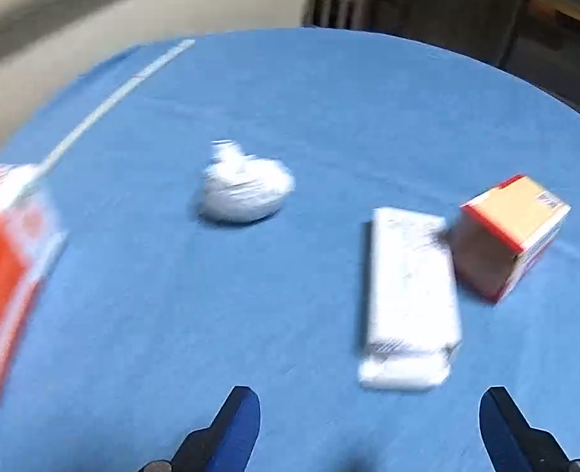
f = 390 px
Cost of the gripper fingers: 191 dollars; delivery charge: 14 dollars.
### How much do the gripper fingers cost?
191 dollars

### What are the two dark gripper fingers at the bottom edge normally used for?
Grasping and holding objects

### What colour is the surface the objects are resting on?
Blue

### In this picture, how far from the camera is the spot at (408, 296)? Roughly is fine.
About 8 inches.

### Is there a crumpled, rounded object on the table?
Yes, a crumpled, rounded object is on the table.

